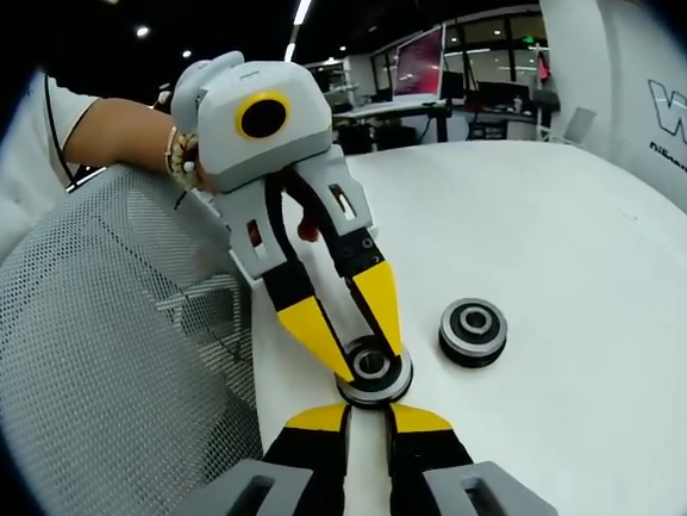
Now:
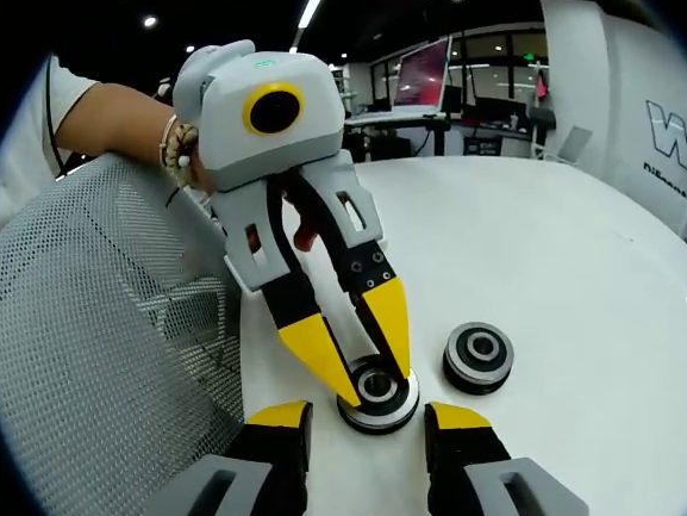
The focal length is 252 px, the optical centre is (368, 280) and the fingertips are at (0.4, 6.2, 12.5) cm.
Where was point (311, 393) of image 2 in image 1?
[312, 372]
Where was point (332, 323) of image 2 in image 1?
[330, 306]
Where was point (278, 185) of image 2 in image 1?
[275, 182]
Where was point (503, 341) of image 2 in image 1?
[496, 315]
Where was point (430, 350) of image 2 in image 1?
[427, 326]
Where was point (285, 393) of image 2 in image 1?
[288, 373]
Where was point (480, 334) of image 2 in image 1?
[473, 309]
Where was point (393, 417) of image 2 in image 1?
[387, 393]
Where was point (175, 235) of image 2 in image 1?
[186, 235]
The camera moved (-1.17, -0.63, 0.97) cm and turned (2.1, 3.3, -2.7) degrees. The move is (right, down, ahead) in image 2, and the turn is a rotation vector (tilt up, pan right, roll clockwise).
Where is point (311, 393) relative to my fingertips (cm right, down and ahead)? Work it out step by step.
In image 1: (312, 372)
Lens distortion: too large to triangulate
Estimated depth ~ 13.5 cm
Right of the camera ~ -3.4 cm
Down from the camera ~ 6.7 cm
From the fingertips = (right, down, depth) - fingertips = (-3.4, 6.7, 13.5) - (0.4, 6.2, 12.5) = (-3.8, 0.5, 1.0) cm
Would closing now pinch that exact spot? maybe
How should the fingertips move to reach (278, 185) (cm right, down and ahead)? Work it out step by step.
In image 1: (275, 182)
Lens distortion: noticeable, but triangulation still works here
Without the rotation = (275, 182) rotated by (-2.1, -3.3, 2.7) degrees = (264, 186)
Shift in x = 264 - 278 = -14 px
Pixels from centre = 264 - 368 = -104 px
Depth = (focal length * move right - pixels from centre * move ahead) / shift = (252 * (-1.17) - (-104) * 0.97) / (-14) = (-294.84 - (-100.88)) / (-14) = -193.96 / (-14) = 13.9 cm
Right of the camera ~ -5.5 cm
Down from the camera ~ -5.8 cm
From the fingertips = (right, down, depth) - fingertips = (-5.5, -5.8, 13.9) - (0.4, 6.2, 12.5) = (-5.9, -12.0, 1.4) cm
Would closing now pinch that exact spot? no
